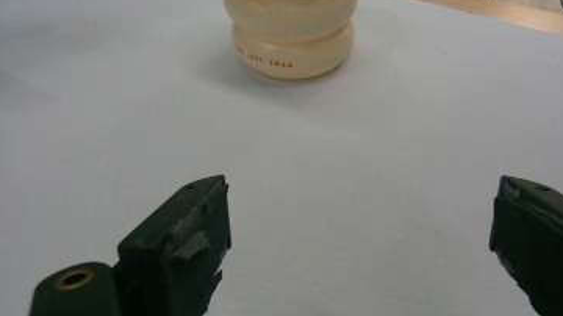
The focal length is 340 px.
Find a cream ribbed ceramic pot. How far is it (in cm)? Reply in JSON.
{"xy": [293, 30], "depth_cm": 23.6}
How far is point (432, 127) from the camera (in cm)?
24.4
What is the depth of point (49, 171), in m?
0.22
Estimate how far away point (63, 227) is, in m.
0.19
